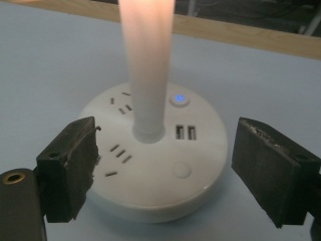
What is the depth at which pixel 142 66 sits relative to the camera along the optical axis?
0.341 feet

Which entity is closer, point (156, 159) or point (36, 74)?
point (156, 159)

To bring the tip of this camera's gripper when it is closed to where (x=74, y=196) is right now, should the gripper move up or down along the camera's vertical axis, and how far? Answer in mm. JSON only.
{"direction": "down", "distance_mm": 20}

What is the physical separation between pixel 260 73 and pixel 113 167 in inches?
7.96

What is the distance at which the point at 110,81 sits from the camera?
9.35 inches

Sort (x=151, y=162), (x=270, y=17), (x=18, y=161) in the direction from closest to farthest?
(x=151, y=162) < (x=18, y=161) < (x=270, y=17)

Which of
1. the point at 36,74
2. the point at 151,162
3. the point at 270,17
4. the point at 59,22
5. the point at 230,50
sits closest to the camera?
the point at 151,162

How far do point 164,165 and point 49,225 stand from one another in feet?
0.290

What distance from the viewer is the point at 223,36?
32.6 centimetres

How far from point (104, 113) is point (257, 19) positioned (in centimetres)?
137.7

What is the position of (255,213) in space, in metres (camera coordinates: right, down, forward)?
(0.066, 0.065, 0.158)

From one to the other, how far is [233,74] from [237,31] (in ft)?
0.426

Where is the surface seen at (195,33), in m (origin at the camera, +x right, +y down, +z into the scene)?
(0.052, -0.127, 0.324)

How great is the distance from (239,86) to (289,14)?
4.610 ft

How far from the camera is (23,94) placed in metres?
0.217

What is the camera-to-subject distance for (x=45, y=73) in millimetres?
240

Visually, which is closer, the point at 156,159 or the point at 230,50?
the point at 156,159

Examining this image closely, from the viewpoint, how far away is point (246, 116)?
215mm

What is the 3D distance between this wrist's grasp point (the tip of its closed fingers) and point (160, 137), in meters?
0.042

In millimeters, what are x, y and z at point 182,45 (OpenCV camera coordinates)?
(29, -97, 286)

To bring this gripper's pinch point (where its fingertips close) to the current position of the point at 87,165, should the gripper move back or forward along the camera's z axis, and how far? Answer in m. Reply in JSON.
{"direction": "back", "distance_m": 0.026}

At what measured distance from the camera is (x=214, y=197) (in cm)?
16.3

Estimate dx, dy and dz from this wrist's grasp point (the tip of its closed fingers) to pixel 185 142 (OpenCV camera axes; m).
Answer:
(0.017, 0.010, 0.043)

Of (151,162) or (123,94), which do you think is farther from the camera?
(123,94)

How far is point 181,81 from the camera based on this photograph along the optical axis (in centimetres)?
24.2

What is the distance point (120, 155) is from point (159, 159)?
1.02 inches

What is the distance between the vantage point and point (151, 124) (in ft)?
0.466
